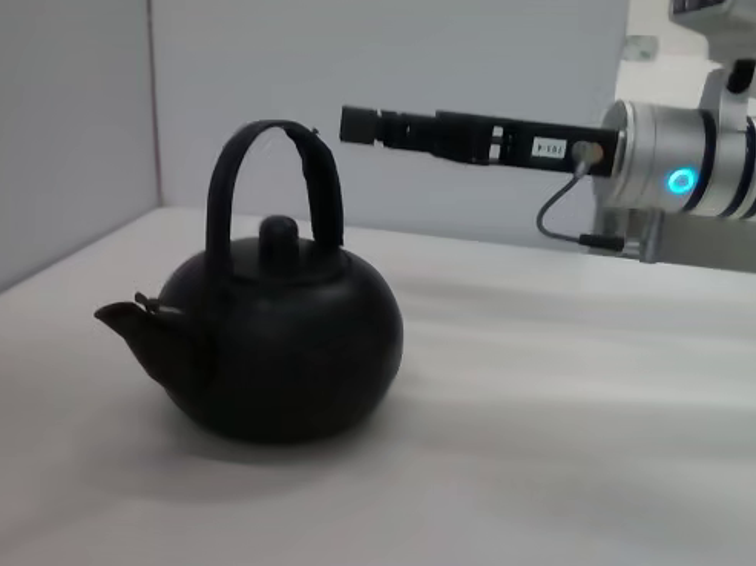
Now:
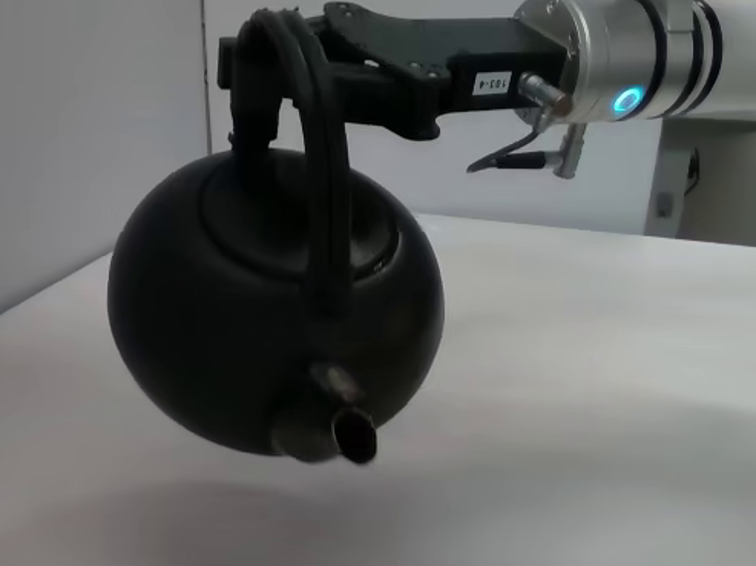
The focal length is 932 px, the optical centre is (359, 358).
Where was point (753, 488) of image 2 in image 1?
[694, 507]
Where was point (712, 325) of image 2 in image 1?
[655, 344]
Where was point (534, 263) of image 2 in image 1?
[482, 280]
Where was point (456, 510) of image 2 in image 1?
[402, 530]
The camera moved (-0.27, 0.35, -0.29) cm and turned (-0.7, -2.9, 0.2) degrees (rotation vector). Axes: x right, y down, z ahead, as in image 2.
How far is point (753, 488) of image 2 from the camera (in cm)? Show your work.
Same point in image 1: (694, 507)
Lens distortion: small
Without the rotation = (694, 507) rotated by (0.7, 2.9, -0.2) degrees = (748, 497)
Parallax in y = 497 - 488 = 9 px, too small to triangulate
Depth by eye: about 44.5 cm
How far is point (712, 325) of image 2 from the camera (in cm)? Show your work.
Same point in image 1: (655, 344)
Lens distortion: small
Without the rotation = (655, 344) rotated by (0.7, 2.9, -0.2) degrees = (708, 331)
Parallax in y = 331 - 325 = 6 px, too small to triangulate
Depth by eye: about 62.3 cm
